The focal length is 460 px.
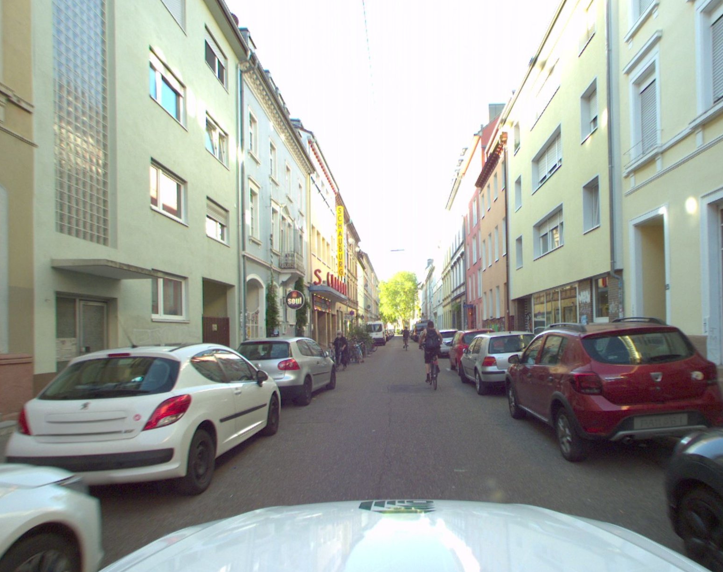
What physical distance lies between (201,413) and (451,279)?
47656 millimetres

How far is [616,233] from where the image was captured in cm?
1156

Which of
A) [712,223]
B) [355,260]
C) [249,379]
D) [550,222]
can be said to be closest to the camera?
[249,379]

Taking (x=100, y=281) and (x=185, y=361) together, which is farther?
(x=100, y=281)

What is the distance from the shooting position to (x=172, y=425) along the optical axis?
4173mm

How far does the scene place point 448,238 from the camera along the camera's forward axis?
5387cm

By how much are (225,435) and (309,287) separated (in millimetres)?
25718

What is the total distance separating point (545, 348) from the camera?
19.8 feet

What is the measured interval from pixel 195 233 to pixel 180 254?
1286 millimetres

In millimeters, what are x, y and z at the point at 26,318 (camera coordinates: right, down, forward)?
(-5446, 555, 7809)

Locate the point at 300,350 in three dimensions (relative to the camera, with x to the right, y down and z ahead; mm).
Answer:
(-1296, 1409, 9870)

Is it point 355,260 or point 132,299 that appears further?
point 355,260

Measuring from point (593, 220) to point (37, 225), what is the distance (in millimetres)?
13681

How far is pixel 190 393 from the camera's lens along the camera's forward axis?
452 centimetres

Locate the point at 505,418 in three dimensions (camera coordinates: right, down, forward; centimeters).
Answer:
(247, 224, 746)

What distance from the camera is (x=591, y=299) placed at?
13405 millimetres

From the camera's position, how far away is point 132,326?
10.7m

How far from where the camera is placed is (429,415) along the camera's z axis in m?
7.94

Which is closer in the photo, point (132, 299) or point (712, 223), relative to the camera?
point (712, 223)

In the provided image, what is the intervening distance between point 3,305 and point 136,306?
360 centimetres

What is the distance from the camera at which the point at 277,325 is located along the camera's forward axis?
21153 mm

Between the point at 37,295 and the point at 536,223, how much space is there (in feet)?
54.4

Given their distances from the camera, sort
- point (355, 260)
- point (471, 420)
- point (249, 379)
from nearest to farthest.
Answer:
point (249, 379), point (471, 420), point (355, 260)
